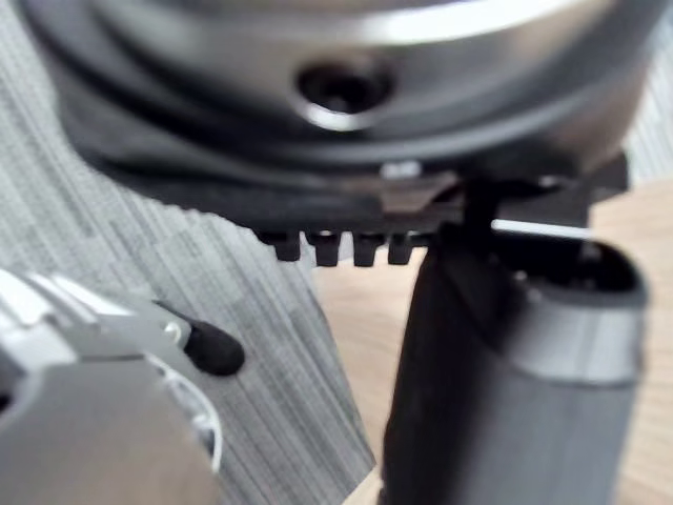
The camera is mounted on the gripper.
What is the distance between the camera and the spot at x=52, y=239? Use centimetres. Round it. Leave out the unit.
48
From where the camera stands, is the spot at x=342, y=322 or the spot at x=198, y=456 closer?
spot at x=198, y=456
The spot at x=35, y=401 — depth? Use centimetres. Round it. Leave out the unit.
7
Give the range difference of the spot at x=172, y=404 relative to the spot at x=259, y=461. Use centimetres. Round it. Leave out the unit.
-46
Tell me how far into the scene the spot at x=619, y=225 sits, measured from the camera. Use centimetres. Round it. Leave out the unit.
15
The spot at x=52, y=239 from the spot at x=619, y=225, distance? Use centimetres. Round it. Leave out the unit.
68
